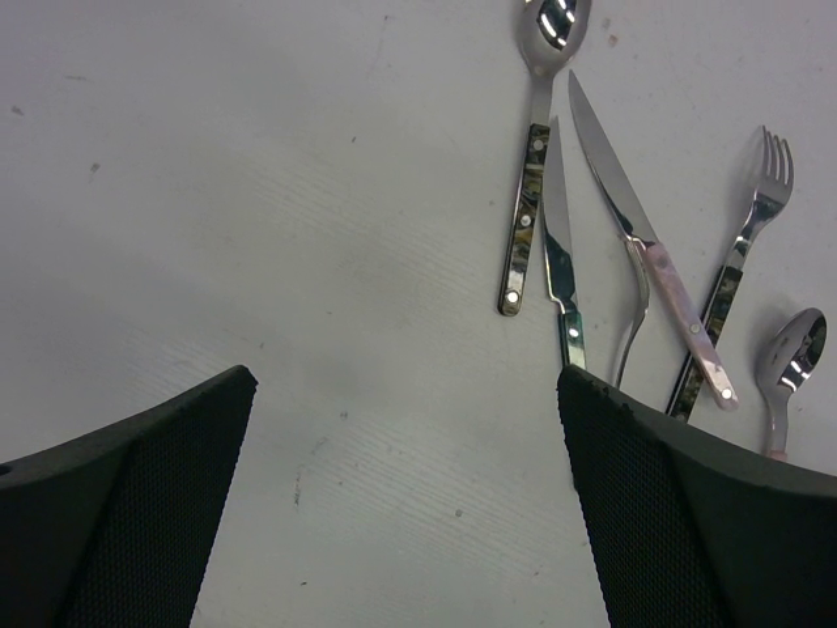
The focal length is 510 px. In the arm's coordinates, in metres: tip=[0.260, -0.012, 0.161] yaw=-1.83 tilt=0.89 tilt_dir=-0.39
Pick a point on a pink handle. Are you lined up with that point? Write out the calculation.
Pink handle: at (654, 255)
Going straight down, the gripper lands at: (369, 369)
Offset right in the image ≈ 0.175 m
Offset up in the image ≈ 0.070 m
Image right, in the arm's axes = (cos(yaw), sin(yaw)) = (cos(-1.83), sin(-1.83)) = (-0.256, -0.967)
Image up, in the arm's axes = (-sin(yaw), cos(yaw)) = (0.967, -0.256)
Move = offset right · image right + offset up · image up = 0.175 · (-0.256, -0.967) + 0.070 · (0.967, -0.256) = (0.023, -0.187) m
Target = tip + move = (0.260, -0.012) + (0.023, -0.187) = (0.283, -0.199) m
Distance to move = √(0.023² + (-0.187)²) = 0.188 m
Lined up (within 0.02 m)? 0.188 ≥ 0.02, so no
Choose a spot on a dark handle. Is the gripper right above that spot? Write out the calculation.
Dark handle: at (530, 196)
Going straight down, the gripper lands at: (369, 369)
Offset right in the image ≈ 0.094 m
Offset up in the image ≈ 0.102 m
Image right, in the arm's axes = (cos(yaw), sin(yaw)) = (cos(-1.83), sin(-1.83)) = (-0.256, -0.967)
Image up, in the arm's axes = (-sin(yaw), cos(yaw)) = (0.967, -0.256)
Move = offset right · image right + offset up · image up = 0.094 · (-0.256, -0.967) + 0.102 · (0.967, -0.256) = (0.075, -0.117) m
Target = tip + move = (0.260, -0.012) + (0.075, -0.117) = (0.335, -0.129) m
Distance to move = √(0.075² + (-0.117)²) = 0.139 m
Lined up (within 0.02 m)? 0.139 ≥ 0.02, so no
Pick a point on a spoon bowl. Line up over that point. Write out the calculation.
Spoon bowl: at (795, 351)
Going straight down, the gripper lands at: (369, 369)
Offset right in the image ≈ 0.267 m
Offset up in the image ≈ 0.011 m
Image right, in the arm's axes = (cos(yaw), sin(yaw)) = (cos(-1.83), sin(-1.83)) = (-0.256, -0.967)
Image up, in the arm's axes = (-sin(yaw), cos(yaw)) = (0.967, -0.256)
Move = offset right · image right + offset up · image up = 0.267 · (-0.256, -0.967) + 0.011 · (0.967, -0.256) = (-0.058, -0.261) m
Target = tip + move = (0.260, -0.012) + (-0.058, -0.261) = (0.202, -0.273) m
Distance to move = √((-0.058)² + (-0.261)²) = 0.267 m
Lined up already (within 0.02 m)? 0.267 ≥ 0.02, so no
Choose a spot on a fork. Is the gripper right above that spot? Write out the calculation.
Fork: at (748, 236)
Going straight down, the gripper lands at: (369, 369)
Offset right in the image ≈ 0.243 m
Offset up in the image ≈ 0.085 m
Image right, in the arm's axes = (cos(yaw), sin(yaw)) = (cos(-1.83), sin(-1.83)) = (-0.256, -0.967)
Image up, in the arm's axes = (-sin(yaw), cos(yaw)) = (0.967, -0.256)
Move = offset right · image right + offset up · image up = 0.243 · (-0.256, -0.967) + 0.085 · (0.967, -0.256) = (0.020, -0.257) m
Target = tip + move = (0.260, -0.012) + (0.020, -0.257) = (0.280, -0.269) m
Distance to move = √(0.020² + (-0.257)²) = 0.258 m
Lined up (within 0.02 m)? 0.258 ≥ 0.02, so no
